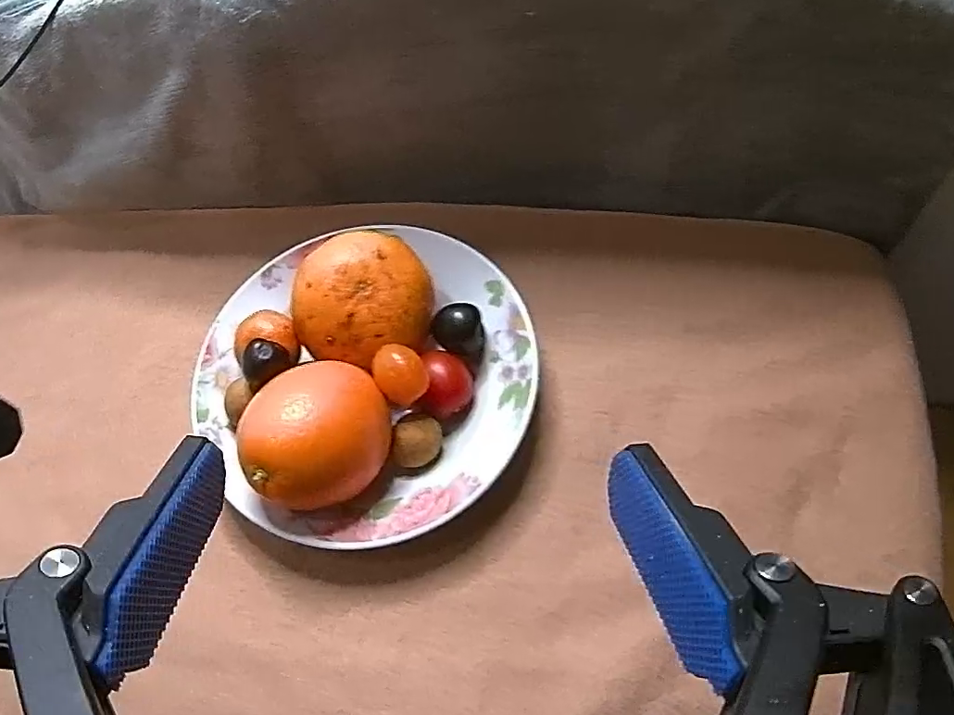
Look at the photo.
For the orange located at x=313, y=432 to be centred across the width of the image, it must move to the right.
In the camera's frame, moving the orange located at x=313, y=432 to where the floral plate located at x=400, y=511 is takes 1.4 inches right, 1.6 inches down and 0.7 inches forward.
